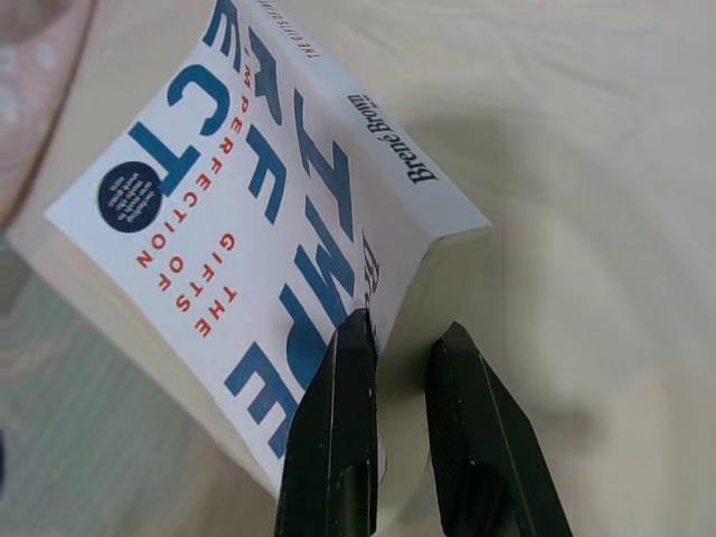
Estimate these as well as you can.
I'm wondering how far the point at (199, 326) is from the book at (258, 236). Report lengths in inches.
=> Around 1.5 in, point to point.
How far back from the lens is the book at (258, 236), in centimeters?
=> 15.2 cm.
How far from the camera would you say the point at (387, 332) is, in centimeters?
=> Estimated at 8.0 cm.
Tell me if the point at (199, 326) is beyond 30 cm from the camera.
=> no
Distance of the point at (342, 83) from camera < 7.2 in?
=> yes
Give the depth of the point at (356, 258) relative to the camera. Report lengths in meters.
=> I'd say 0.101 m.
